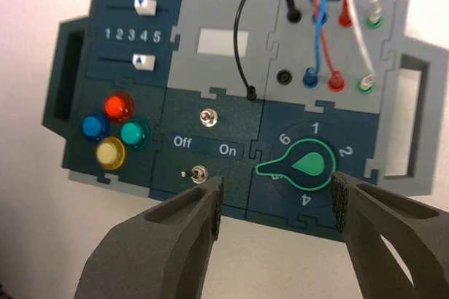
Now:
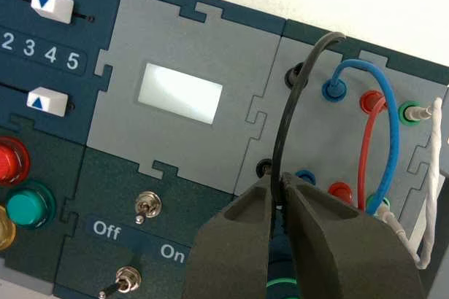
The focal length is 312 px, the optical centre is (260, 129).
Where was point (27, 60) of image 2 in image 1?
[130, 42]
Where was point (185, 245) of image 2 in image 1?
[236, 142]
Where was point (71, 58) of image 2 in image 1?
[156, 35]
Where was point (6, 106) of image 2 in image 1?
[118, 73]
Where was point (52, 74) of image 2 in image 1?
[145, 47]
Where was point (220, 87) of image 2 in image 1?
[247, 32]
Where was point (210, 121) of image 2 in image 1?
[243, 54]
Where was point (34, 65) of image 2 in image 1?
[134, 45]
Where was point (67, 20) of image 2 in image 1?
[153, 13]
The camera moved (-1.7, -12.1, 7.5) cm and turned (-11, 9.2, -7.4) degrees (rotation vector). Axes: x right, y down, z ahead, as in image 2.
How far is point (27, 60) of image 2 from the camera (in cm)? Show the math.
Match in image 1: (130, 42)
Lens distortion: small
Corrected for the turn = (130, 42) rotated by (11, -9.2, 7.4) degrees = (71, -62)
Parallax in y = -62 − 60 = -122 px
Pixels from centre = -62 − 129 = -191 px
Depth = (focal length × move down − pixels from centre × move ahead) ÷ parallax = (312 × (-12.1) − (-191) × 7.5) ÷ (-122) = (-3775.2 − (-1432.5)) ÷ (-122) = -2342.7 ÷ (-122) = 19.2 cm
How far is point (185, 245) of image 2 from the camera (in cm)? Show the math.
Match in image 1: (236, 142)
Lens distortion: small
Corrected for the turn = (236, 142) rotated by (11, -9.2, 7.4) degrees = (186, 75)
Parallax in y = 75 − 245 = -170 px
Pixels from centre = 75 − 129 = -54 px
Depth = (focal length × move down − pixels from centre × move ahead) ÷ parallax = (312 × (-12.1) − (-54) × 7.5) ÷ (-170) = (-3775.2 − (-405)) ÷ (-170) = -3370.2 ÷ (-170) = 19.8 cm
